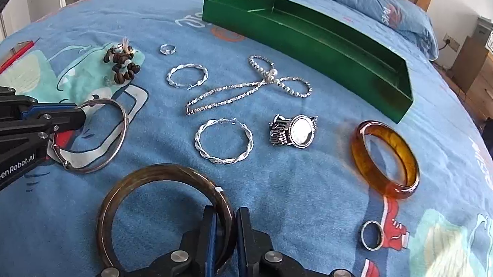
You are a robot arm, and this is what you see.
The real width of the wristwatch is roughly 0.8in.
Of the green tray and the wristwatch, the one nearer the lens is the wristwatch.
Straight-line distance, the wristwatch at pixel [297, 131] to the green tray at pixel [347, 56]: 5.0in.
